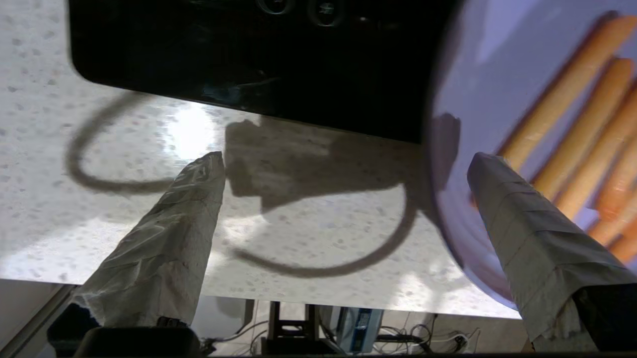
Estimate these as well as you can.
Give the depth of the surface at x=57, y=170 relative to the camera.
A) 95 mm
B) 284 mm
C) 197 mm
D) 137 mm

D) 137 mm

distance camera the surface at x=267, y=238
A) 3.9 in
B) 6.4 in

B) 6.4 in

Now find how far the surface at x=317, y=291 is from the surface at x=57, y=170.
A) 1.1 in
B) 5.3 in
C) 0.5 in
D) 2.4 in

B) 5.3 in

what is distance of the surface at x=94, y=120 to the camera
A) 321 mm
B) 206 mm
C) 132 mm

C) 132 mm

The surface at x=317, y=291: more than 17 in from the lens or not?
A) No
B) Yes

A) No

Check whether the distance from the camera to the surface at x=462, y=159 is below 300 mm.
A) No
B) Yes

B) Yes

